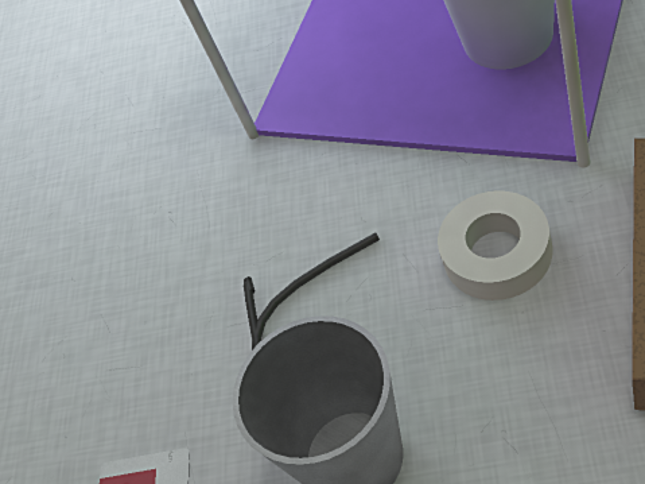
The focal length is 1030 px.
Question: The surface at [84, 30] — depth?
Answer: 0.844 meters.

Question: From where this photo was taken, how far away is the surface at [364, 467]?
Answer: 0.495 meters.

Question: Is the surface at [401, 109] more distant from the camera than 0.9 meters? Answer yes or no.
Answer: No.

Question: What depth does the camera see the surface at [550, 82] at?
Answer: 0.664 meters.

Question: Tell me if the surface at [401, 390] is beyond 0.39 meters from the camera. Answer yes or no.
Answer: Yes.

